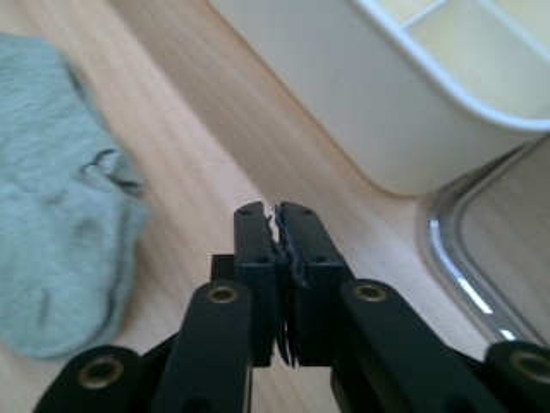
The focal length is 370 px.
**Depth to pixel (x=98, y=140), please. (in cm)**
It's about 15.9 cm away.

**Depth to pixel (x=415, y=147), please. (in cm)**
It's about 13.2 cm away.

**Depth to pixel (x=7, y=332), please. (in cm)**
It's about 13.9 cm away.

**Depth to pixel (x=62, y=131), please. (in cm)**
It's about 15.7 cm away.

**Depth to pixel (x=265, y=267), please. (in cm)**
It's about 6.6 cm away.

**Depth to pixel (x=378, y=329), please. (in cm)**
It's about 5.4 cm away.

